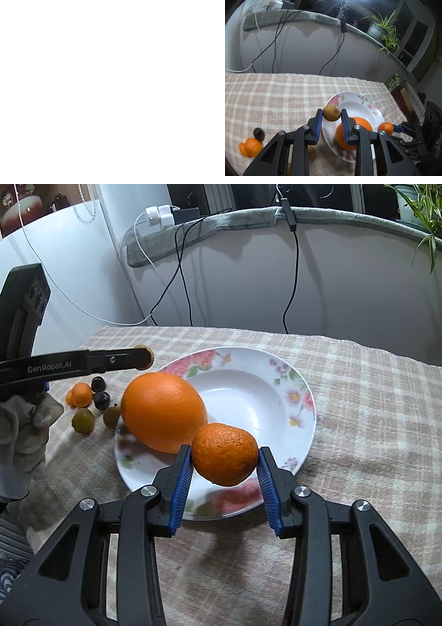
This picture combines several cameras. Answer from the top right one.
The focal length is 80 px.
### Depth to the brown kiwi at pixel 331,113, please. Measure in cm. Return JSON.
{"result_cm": 11.4}

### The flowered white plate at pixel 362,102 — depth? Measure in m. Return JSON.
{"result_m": 0.224}

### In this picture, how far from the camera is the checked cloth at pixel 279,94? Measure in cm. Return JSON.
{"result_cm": 17.1}

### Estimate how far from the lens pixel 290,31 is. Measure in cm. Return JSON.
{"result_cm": 24.0}

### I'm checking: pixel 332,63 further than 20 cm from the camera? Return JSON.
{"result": true}

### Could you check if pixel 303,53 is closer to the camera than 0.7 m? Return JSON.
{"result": true}

